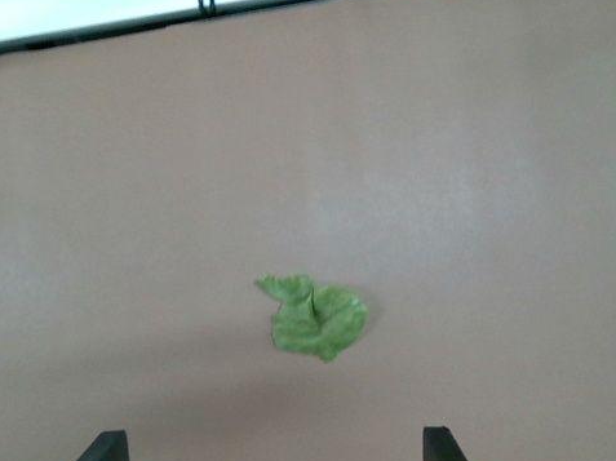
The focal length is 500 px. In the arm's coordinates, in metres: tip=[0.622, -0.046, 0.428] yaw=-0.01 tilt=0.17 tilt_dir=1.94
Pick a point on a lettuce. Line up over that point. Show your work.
Lettuce: at (313, 317)
Where the gripper would land: (321, 318)
Offset right in the image ≈ -0.010 m
Offset up in the image ≈ 0.002 m
Image right, in the arm's axes = (cos(yaw), sin(yaw)) = (cos(-0.01), sin(-0.01)) = (1.000, -0.010)
Image up, in the arm's axes = (-sin(yaw), cos(yaw)) = (0.010, 1.000)
Move = offset right · image right + offset up · image up = -0.010 · (1.000, -0.010) + 0.002 · (0.010, 1.000) = (-0.010, 0.002) m
Target = tip + move = (0.622, -0.046) + (-0.010, 0.002) = (0.612, -0.044) m
Length of the move = √((-0.010)² + 0.002²) = 0.010 m
Already lined up (within 0.02 m)? 0.010 < 0.02, so yes
